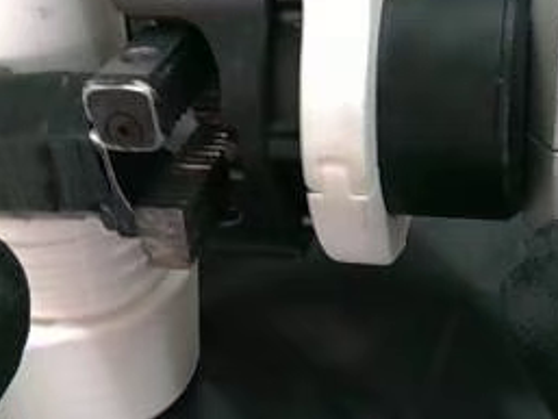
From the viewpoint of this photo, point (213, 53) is 0.131 m away.
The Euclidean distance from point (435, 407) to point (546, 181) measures 0.091 m.
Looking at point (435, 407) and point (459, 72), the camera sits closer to point (459, 72).
